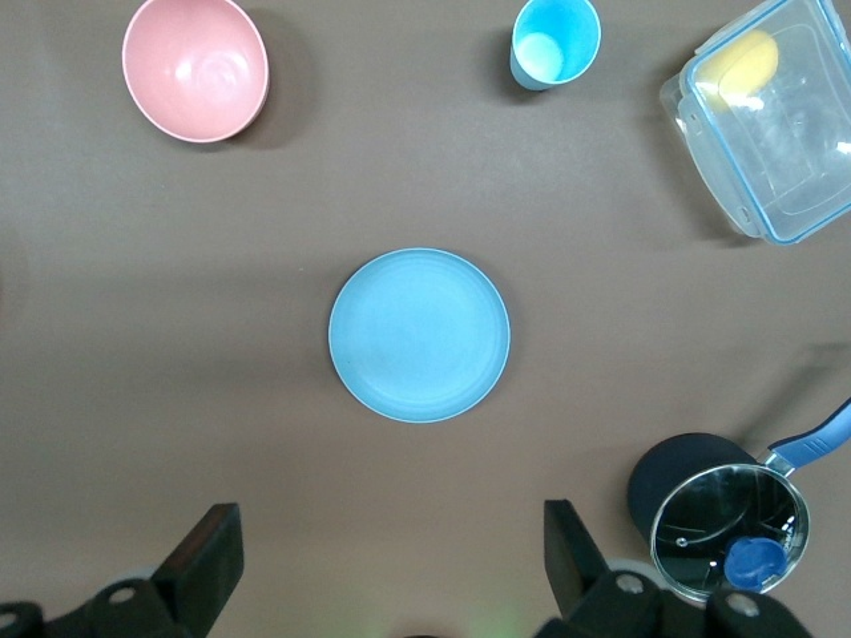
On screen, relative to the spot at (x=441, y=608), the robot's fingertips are higher.
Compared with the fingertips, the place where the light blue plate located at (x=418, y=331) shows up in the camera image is higher.
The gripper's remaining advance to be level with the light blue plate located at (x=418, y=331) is 424 mm.
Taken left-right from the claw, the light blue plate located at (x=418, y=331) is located 3 mm to the right.
